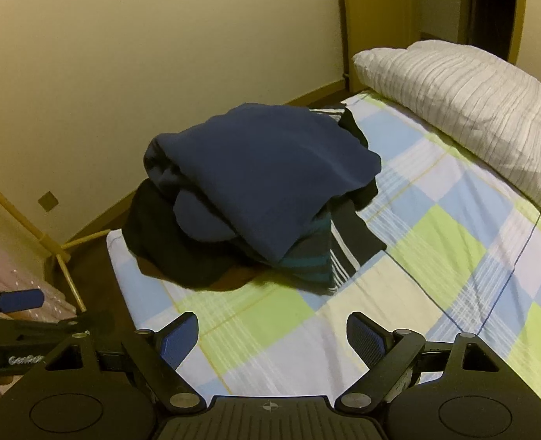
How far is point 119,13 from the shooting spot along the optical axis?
0.761 metres

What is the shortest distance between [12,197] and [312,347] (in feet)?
4.361

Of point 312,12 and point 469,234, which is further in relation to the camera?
point 312,12

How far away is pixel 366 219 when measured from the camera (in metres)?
0.518

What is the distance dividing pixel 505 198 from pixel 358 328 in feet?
2.048

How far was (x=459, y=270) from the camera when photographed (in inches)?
16.79

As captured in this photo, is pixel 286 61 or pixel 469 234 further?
pixel 286 61

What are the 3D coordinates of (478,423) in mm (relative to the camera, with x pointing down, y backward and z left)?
(41, -38, -44)

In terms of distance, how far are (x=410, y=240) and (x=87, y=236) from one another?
4.590ft

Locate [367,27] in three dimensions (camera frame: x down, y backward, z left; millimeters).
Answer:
(-1019, -1245, -509)

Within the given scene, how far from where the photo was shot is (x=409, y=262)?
45.4 centimetres

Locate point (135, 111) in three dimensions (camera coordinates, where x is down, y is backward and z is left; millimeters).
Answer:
(-457, -1072, 550)

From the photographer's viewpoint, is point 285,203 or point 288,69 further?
point 288,69

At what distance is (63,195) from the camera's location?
1.092 m

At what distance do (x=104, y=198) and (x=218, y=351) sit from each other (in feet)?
3.740

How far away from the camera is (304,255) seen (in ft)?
1.390

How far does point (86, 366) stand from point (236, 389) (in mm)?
361

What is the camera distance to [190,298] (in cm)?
44.9

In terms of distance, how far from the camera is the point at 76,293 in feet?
3.498

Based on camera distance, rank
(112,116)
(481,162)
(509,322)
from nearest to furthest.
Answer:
(509,322)
(481,162)
(112,116)

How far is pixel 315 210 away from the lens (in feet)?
1.399

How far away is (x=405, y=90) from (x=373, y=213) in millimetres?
379

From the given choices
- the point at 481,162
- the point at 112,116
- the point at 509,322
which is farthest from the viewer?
the point at 112,116
